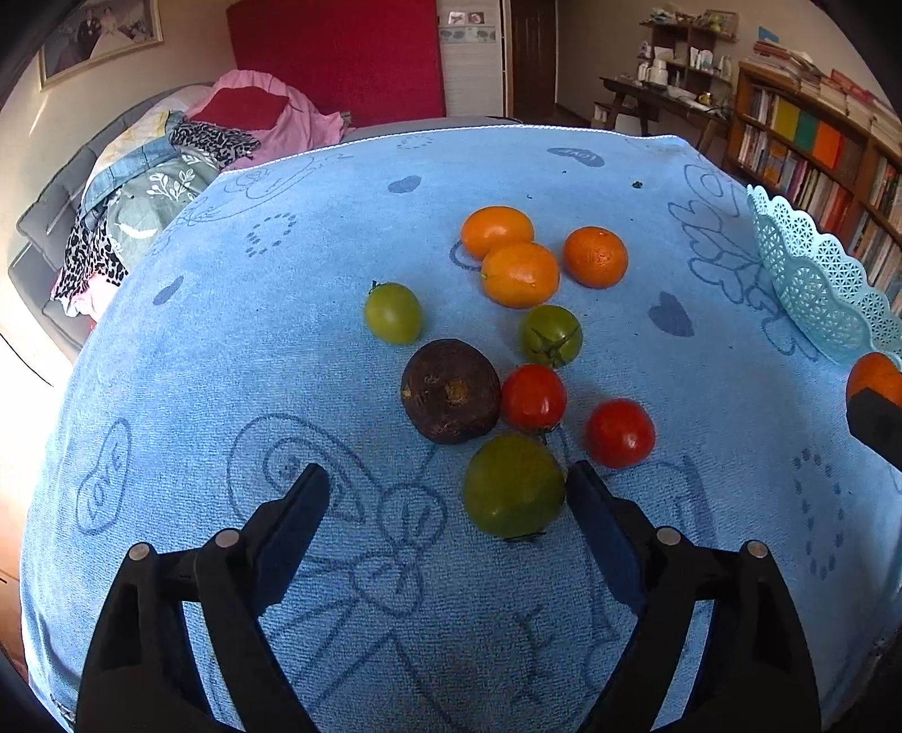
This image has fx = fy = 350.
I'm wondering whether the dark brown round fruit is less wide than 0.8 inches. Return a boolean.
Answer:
false
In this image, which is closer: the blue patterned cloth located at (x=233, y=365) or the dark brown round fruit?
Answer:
dark brown round fruit
